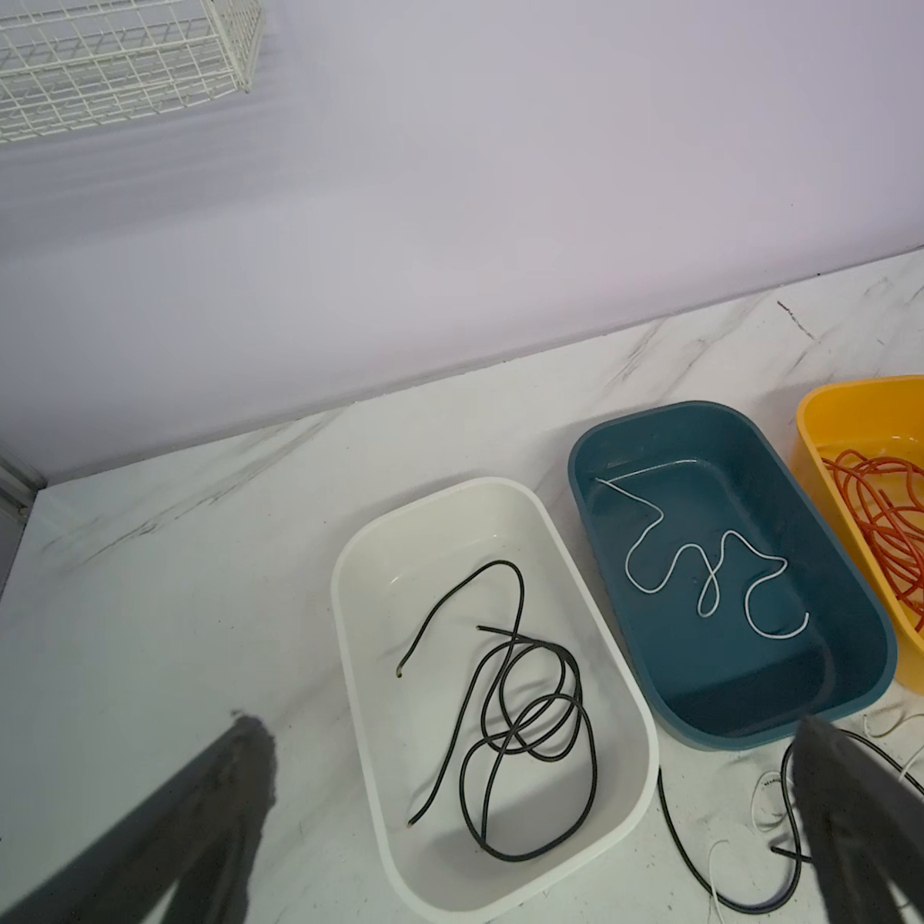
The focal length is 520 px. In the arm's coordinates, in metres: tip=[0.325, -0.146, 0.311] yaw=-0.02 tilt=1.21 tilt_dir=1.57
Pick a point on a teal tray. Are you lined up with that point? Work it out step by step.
Teal tray: pixel (733, 680)
Going straight down, the gripper lands at: (563, 899)
Offset right in the image: about 0.127 m
Offset up in the image: about 0.113 m
Image right, in the arm's axes = (cos(yaw), sin(yaw)) = (cos(-0.02), sin(-0.02)) = (1.000, -0.020)
Image up, in the arm's axes = (-sin(yaw), cos(yaw)) = (0.020, 1.000)
Move = offset right * image right + offset up * image up = 0.127 * (1.000, -0.020) + 0.113 * (0.020, 1.000) = (0.129, 0.110) m
Goal = tip + move = (0.325, -0.146) + (0.129, 0.110) = (0.454, -0.036) m
Length of the move = sqrt(0.129^2 + 0.110^2) = 0.170 m
Lined up (within 0.02 m)? 0.170 >= 0.02, so no
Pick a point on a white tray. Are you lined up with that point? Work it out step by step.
White tray: pixel (421, 560)
Going straight down, the gripper lands at: (563, 899)
Offset right in the image: about -0.108 m
Offset up in the image: about 0.208 m
Image right, in the arm's axes = (cos(yaw), sin(yaw)) = (cos(-0.02), sin(-0.02)) = (1.000, -0.020)
Image up, in the arm's axes = (-sin(yaw), cos(yaw)) = (0.020, 1.000)
Move = offset right * image right + offset up * image up = -0.108 * (1.000, -0.020) + 0.208 * (0.020, 1.000) = (-0.104, 0.210) m
Goal = tip + move = (0.325, -0.146) + (-0.104, 0.210) = (0.221, 0.064) m
Length of the move = sqrt((-0.104)^2 + 0.210^2) = 0.234 m
Lined up (within 0.02 m)? 0.234 >= 0.02, so no
